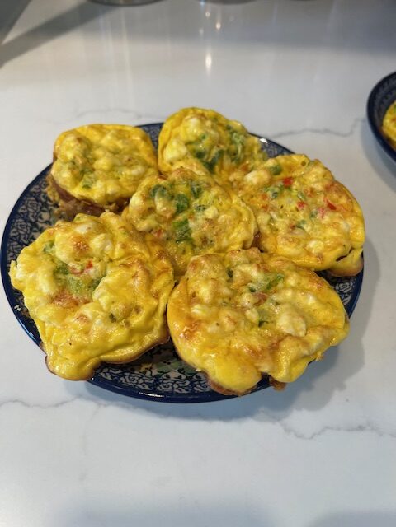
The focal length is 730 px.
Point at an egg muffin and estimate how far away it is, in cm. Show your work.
Location: (252, 319)
Edge pixels: (167, 315), (348, 322)
Apparent span = √((348 - 167)² + (322 - 315)²) = 181 px
Real span ≈ 9.3 cm
Distance = focal length · real span / apparent span = 730 · 9.3 / 181 = 37.5 cm
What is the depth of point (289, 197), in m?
0.441
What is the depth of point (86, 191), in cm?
43.7
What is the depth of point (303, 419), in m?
0.414
